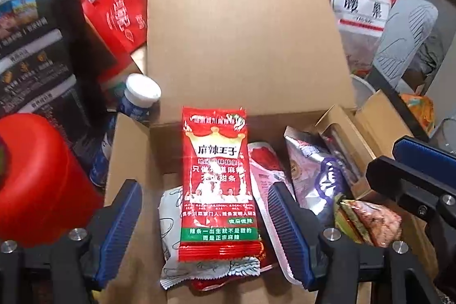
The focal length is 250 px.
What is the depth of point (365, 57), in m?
0.34
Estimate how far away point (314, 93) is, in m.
0.25
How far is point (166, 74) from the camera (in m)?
0.24
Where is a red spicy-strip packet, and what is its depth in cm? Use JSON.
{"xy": [218, 225], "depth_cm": 16.5}
